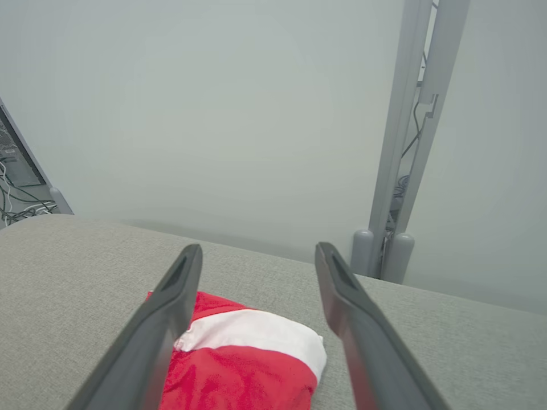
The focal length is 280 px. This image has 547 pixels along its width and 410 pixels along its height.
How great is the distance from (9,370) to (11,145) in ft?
3.762

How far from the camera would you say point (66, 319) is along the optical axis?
0.302 meters

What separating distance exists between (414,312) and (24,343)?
425 millimetres

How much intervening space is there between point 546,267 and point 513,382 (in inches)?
15.04

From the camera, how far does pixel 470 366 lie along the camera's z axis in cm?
23.3

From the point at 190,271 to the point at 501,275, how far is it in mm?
631

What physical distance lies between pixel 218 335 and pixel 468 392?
20.6cm

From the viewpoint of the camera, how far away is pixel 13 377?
24.3 cm

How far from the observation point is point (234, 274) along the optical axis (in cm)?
35.6

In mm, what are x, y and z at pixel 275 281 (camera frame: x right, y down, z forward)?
(2, 94, 340)

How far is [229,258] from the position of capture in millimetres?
387

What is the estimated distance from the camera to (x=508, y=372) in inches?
8.91

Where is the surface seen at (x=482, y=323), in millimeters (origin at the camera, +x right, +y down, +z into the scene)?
(203, 115, 271)

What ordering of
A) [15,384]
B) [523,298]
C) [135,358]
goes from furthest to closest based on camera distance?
[523,298]
[15,384]
[135,358]

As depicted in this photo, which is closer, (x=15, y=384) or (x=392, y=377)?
(x=392, y=377)

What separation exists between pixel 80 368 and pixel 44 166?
28.28 inches

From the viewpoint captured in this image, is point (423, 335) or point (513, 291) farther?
point (513, 291)

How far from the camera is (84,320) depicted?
0.980ft

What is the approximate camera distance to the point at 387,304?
29.8cm

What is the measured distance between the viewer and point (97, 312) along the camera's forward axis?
0.308m

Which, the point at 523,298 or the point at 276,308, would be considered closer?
the point at 276,308

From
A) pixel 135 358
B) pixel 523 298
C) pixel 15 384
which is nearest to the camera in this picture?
pixel 135 358

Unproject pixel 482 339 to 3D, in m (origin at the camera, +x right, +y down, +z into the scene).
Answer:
(0.192, 0.124, 0.255)
